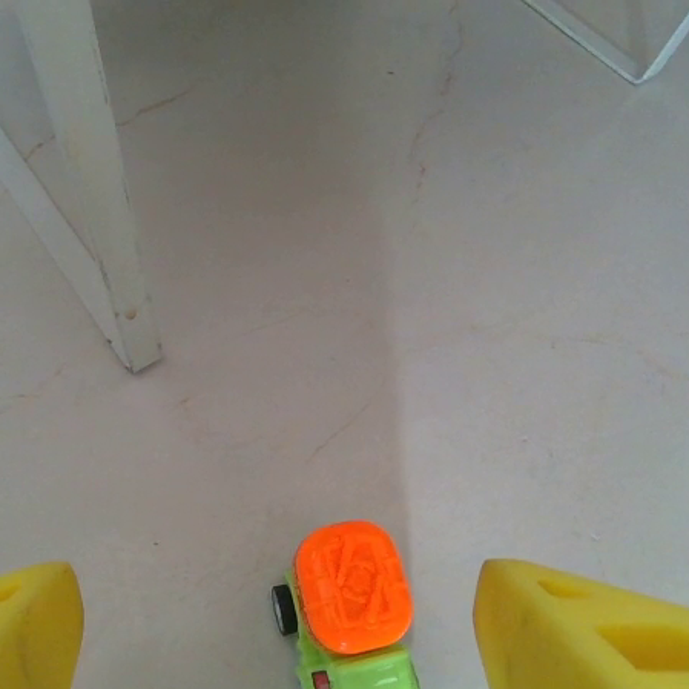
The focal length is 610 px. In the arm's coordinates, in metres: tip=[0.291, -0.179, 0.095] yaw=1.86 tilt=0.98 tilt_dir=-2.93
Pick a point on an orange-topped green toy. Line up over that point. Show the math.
Orange-topped green toy: pixel (344, 599)
Where the gripper would land: (247, 645)
Error right in the picture ≈ 0.021 m
Error up in the picture ≈ 0.006 m
Picture right, in the arm's axes = (cos(yaw), sin(yaw)) = (cos(1.86), sin(1.86)) = (-0.285, 0.958)
Picture up, in the arm's axes = (-sin(yaw), cos(yaw)) = (-0.958, -0.285)
Move = error right × picture right + error up × picture up = 0.021 × (-0.285, 0.958) + 0.006 × (-0.958, -0.285) = (-0.012, 0.018) m
Target = tip + move = (0.291, -0.179) + (-0.012, 0.018) = (0.279, -0.161) m
Length of the move = √((-0.012)² + 0.018²) = 0.022 m
Lined up to begin with (within 0.02 m)? 0.022 ≥ 0.02, so no
